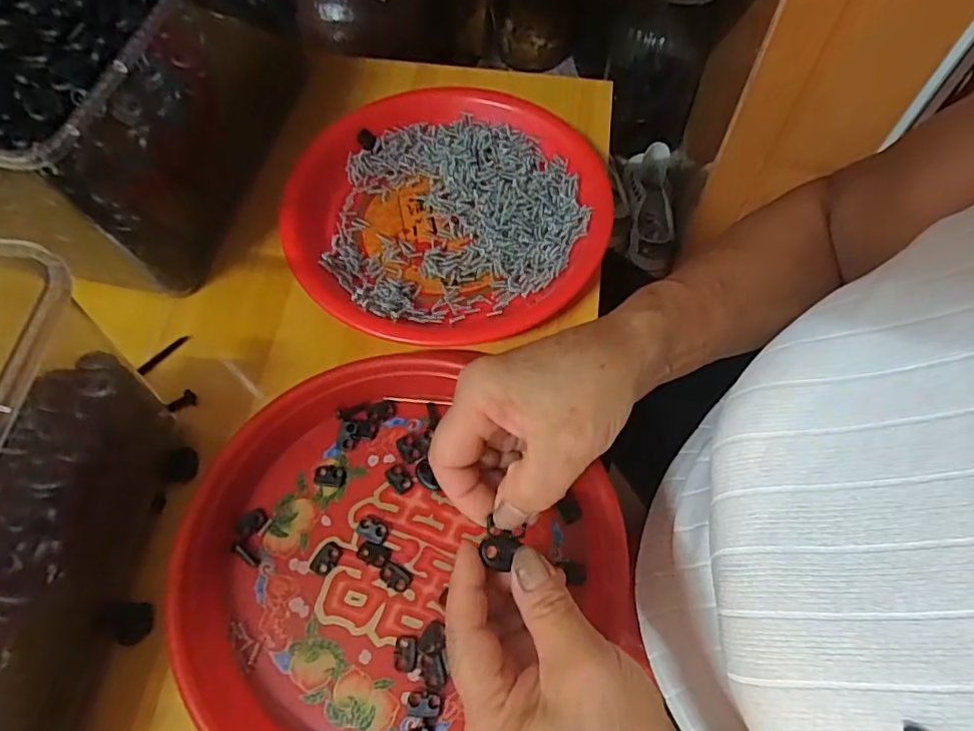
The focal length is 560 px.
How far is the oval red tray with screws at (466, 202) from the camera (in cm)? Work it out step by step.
Opposite edges: (278, 217), (613, 217)
Actual size ≈ 24.3 cm
Apparent size = 613 - 278 = 335 px
Distance = focal length × actual size / apparent size = 560 × 24.3 / 335 = 40.6 cm
